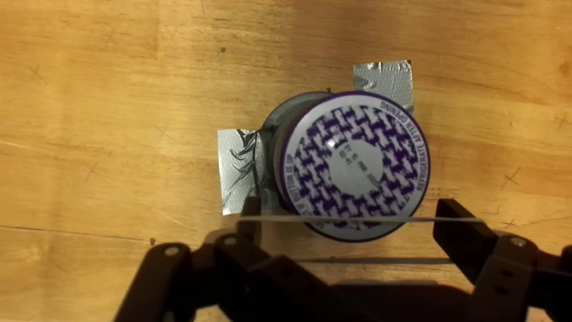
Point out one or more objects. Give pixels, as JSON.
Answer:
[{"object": "thin pale elastic", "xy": [290, 218]}]

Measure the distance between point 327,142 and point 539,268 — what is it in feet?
0.290

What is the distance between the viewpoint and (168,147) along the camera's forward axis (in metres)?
0.276

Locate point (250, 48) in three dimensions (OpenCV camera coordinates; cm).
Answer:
(-3.1, -9.4, 27.0)

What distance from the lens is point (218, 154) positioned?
0.276 m

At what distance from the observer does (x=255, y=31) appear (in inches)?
10.60

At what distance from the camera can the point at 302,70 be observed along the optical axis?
0.272m

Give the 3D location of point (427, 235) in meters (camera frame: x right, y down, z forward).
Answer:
(0.121, 0.063, 0.284)

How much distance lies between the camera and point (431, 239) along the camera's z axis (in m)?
0.284

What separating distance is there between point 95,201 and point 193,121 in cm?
10.8

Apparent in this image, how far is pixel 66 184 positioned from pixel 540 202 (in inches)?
15.97

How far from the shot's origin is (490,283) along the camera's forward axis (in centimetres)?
8.7

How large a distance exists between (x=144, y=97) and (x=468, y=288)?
322mm

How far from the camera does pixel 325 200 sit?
0.148 meters

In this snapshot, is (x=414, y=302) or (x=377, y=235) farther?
(x=377, y=235)

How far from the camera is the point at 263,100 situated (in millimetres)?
274

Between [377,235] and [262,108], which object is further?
[262,108]

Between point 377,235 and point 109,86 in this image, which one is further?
point 109,86
